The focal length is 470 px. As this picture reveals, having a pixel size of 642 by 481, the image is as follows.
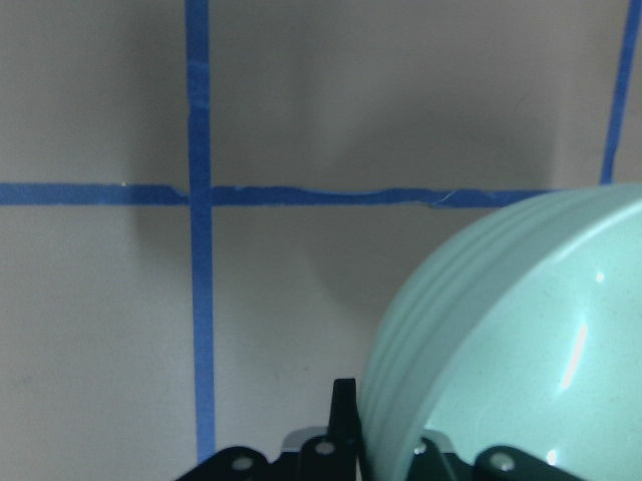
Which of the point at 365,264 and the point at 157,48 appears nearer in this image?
the point at 157,48

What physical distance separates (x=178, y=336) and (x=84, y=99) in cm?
11.9

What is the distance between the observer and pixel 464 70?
24.5 cm

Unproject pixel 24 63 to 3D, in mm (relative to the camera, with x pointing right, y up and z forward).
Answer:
(-125, 75, 193)

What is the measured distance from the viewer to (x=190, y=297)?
9.17 inches

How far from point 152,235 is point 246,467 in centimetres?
14.5

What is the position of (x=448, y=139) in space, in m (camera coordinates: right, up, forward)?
(0.068, 0.056, 0.252)

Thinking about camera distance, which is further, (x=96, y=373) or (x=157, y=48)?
(x=96, y=373)

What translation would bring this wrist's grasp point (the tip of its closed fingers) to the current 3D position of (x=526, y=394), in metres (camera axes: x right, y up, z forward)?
(0.064, 0.000, 0.015)

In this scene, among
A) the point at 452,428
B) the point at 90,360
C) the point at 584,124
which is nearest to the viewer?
the point at 452,428

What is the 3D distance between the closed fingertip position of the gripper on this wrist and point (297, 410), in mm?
111

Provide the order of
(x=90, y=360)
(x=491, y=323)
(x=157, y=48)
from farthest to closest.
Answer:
(x=90, y=360)
(x=157, y=48)
(x=491, y=323)

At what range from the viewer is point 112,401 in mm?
237

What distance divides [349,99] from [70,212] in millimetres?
142

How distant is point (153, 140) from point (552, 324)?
184 mm

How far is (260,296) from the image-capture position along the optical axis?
0.792ft

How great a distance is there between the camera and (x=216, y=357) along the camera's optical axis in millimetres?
243

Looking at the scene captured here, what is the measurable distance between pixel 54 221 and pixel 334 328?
0.482ft

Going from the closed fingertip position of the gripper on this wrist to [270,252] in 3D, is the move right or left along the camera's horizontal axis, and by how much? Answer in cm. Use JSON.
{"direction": "left", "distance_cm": 4.0}

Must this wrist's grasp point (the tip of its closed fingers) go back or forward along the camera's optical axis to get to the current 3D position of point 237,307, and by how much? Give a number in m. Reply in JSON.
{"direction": "forward", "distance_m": 0.079}

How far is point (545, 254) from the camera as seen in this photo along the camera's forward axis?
0.102 meters

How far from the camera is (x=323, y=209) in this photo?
241 millimetres

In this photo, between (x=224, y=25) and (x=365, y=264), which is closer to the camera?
(x=224, y=25)

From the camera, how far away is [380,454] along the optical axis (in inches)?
4.42

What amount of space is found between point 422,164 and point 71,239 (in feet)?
0.585

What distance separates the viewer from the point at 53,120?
20.1 cm

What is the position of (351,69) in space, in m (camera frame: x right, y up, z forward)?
(0.014, 0.085, 0.229)
